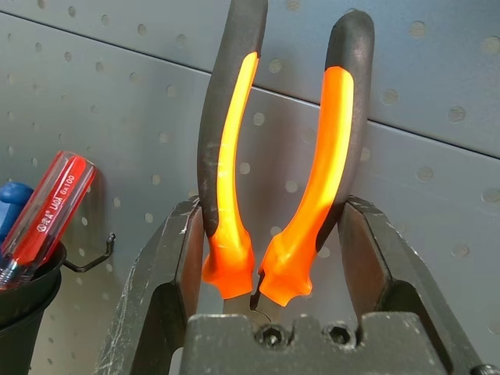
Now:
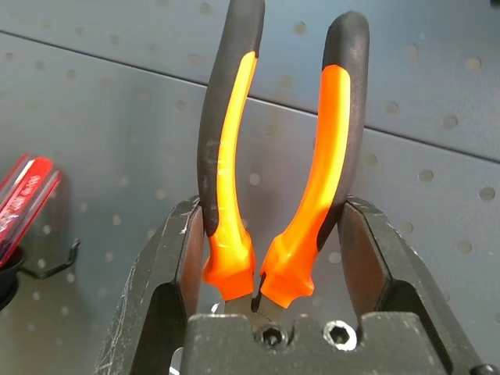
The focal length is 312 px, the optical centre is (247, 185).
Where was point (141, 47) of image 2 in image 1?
[168, 37]
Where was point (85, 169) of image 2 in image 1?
[117, 164]
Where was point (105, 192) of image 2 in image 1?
[138, 188]
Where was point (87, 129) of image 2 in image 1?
[118, 124]
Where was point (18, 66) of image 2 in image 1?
[47, 58]
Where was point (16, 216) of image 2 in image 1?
[56, 215]
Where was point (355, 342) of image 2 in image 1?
on the gripper
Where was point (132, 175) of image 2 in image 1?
[164, 172]
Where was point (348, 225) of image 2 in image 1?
on the gripper
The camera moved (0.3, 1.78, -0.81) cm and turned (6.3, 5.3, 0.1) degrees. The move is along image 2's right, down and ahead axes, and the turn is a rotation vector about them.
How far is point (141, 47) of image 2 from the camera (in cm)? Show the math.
Match in image 1: (168, 37)
Lens distortion: small
Corrected for the turn = (168, 37) rotated by (-6.3, -5.3, -0.1) degrees = (141, 74)
Disparity in y = 74 - 47 = 27 px
Pixels from centre = 74 - 185 = -111 px
Depth = (focal length * move down - pixels from centre * move ahead) / disparity = (312 * 1.78 - (-111) * (-0.81)) / 27 = (555.36 - 89.91) / 27 = 465.45 / 27 = 17.2 cm
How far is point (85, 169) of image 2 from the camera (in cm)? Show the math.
Match in image 1: (117, 164)
Lens distortion: small
Corrected for the turn = (117, 164) rotated by (-6.3, -5.3, -0.1) degrees = (82, 198)
Disparity in y = 198 - 169 = 29 px
Pixels from centre = 198 - 185 = 13 px
Depth = (focal length * move down - pixels from centre * move ahead) / disparity = (312 * 1.78 - 13 * (-0.81)) / 29 = (555.36 - (-10.53)) / 29 = 565.89 / 29 = 19.5 cm
